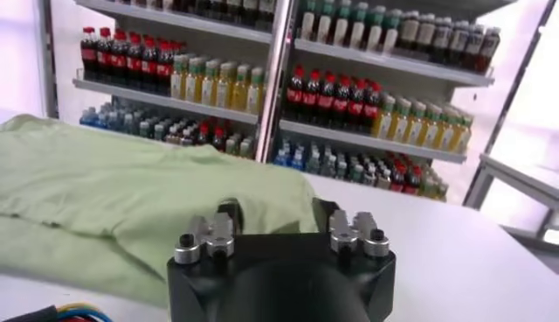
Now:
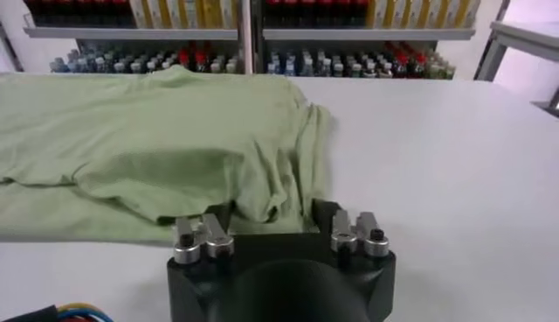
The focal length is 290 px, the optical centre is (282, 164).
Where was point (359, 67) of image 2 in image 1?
[361, 169]
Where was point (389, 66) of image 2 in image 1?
[388, 172]
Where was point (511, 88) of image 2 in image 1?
[499, 212]
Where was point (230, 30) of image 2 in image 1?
[251, 115]
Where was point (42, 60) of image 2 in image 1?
[76, 106]
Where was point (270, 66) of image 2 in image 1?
[280, 151]
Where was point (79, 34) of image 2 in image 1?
[118, 92]
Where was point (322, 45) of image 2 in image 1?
[330, 143]
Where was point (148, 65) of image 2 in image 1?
[171, 129]
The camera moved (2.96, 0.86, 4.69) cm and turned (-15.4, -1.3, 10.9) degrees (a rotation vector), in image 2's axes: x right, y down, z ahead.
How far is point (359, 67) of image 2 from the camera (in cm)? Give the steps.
Same point in image 1: (361, 169)
Lens distortion: small
Without the rotation = (361, 169) rotated by (15.4, 1.3, -10.9) degrees = (363, 73)
Parallax in y = 73 - 67 = 6 px, too small to triangulate
Estimated depth ~ 126.8 cm
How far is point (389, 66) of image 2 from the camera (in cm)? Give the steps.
Same point in image 1: (388, 172)
Lens distortion: small
Without the rotation = (388, 172) rotated by (15.4, 1.3, -10.9) degrees = (392, 71)
Parallax in y = 71 - 66 = 5 px, too small to triangulate
Estimated depth ~ 127.2 cm
